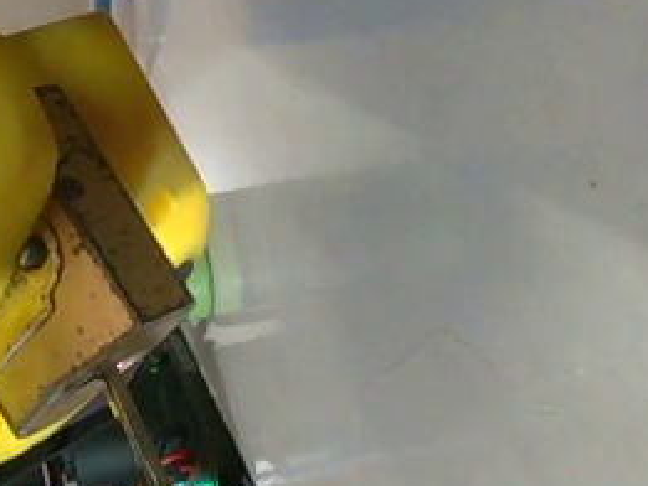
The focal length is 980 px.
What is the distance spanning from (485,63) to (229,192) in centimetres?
19.5

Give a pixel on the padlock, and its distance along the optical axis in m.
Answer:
[78,264], 0.084 m

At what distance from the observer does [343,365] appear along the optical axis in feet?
0.74

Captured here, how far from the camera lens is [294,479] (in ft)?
0.99

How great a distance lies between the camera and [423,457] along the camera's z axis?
0.18m

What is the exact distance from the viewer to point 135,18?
46.6 cm

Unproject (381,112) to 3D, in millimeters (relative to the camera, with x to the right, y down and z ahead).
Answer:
(10, -23, 175)

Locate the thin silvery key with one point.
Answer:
(150, 442)

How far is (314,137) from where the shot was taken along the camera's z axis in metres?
0.22

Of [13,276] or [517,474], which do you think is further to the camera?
[517,474]

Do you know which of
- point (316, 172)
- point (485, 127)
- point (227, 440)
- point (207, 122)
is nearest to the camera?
point (485, 127)

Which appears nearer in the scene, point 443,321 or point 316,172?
point 443,321

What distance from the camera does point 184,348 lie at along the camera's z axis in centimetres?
47.5

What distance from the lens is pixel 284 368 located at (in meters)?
0.29

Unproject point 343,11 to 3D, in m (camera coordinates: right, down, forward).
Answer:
(0.003, -0.043, 0.184)

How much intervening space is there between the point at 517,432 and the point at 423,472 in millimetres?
46

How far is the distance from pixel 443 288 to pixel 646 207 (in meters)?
0.06

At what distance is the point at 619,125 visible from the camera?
0.11m

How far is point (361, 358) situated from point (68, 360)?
0.13 metres
